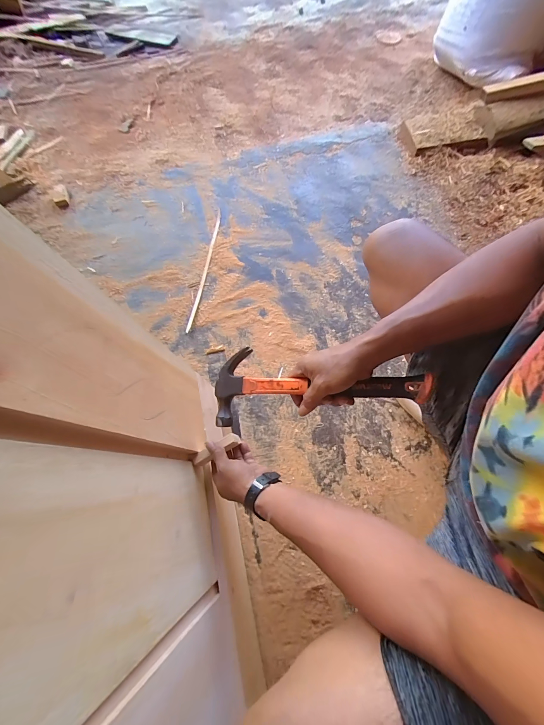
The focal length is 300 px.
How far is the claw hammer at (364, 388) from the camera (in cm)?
46.0
